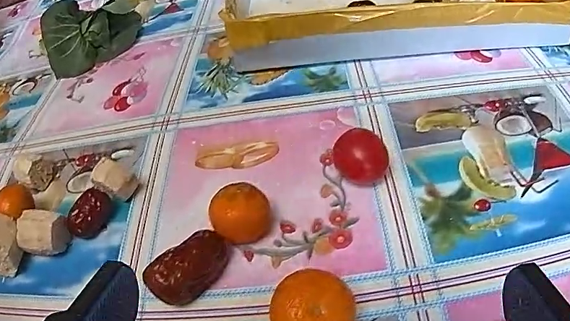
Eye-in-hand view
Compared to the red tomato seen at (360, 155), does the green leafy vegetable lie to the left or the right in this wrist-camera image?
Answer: left
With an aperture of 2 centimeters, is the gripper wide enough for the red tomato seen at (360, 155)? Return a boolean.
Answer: false
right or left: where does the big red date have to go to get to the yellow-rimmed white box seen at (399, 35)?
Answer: right
